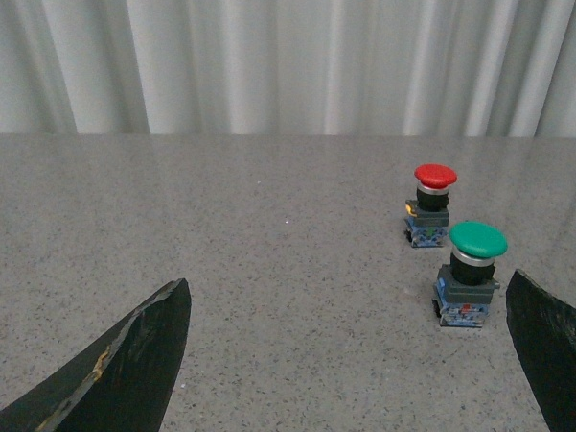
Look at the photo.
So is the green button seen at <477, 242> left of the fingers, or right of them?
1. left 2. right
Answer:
2
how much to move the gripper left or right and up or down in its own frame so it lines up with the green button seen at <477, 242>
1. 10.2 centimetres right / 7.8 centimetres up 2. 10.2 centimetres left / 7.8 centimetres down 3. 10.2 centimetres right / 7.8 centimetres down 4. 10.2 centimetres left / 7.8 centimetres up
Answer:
3
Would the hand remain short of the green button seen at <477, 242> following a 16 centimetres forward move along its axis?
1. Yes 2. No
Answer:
2
